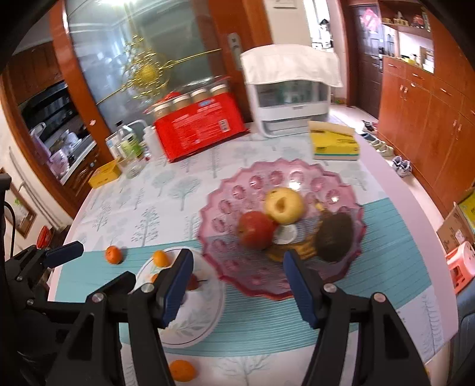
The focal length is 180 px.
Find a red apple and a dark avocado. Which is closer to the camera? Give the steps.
Red apple: at (255, 230), depth ≈ 27.4 cm
Dark avocado: at (335, 234), depth ≈ 21.0 cm
Compare the depths: 21.0 < 27.4
Answer: dark avocado
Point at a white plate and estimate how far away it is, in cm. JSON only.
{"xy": [195, 320], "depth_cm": 25.0}
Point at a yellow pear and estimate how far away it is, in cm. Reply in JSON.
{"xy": [283, 204], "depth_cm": 31.1}
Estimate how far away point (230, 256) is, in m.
0.27
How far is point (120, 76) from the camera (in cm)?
49.2
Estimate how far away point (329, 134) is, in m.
0.41
